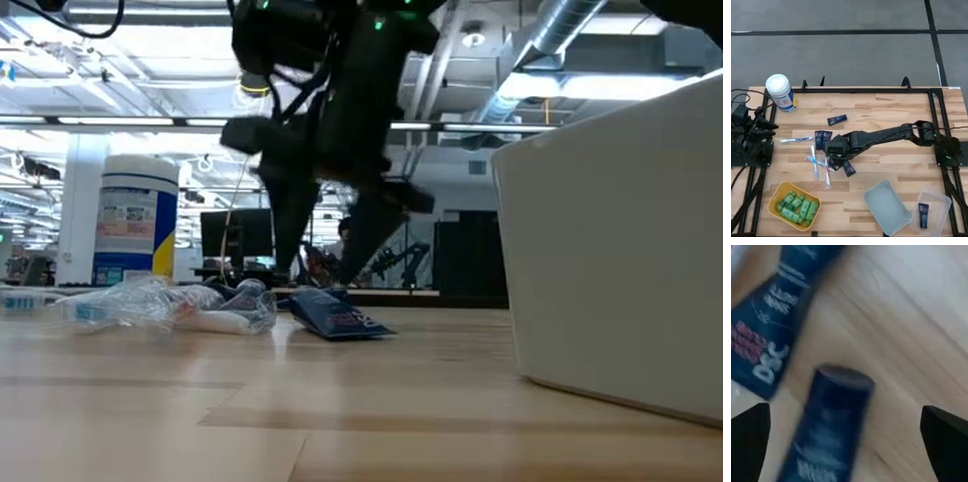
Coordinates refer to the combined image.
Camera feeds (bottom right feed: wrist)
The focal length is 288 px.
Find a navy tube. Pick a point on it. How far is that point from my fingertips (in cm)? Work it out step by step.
Where the fingertips would meet: pixel (847, 416), depth: about 10.9 cm
Navy tube: pixel (820, 441), depth: about 12.6 cm
Ahead = object depth - fingertip depth = 12.6 - 10.9 = 1.7 cm
Right of the fingertips: about -1.0 cm
Down from the fingertips: about 1.4 cm
Distance = sqrt(ahead^2 + right^2 + down^2) = sqrt(1.7^2 + (-1.0)^2 + 1.4^2) = 2.4 cm
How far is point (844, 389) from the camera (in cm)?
12.3
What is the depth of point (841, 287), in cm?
14.1
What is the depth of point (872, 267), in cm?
13.8
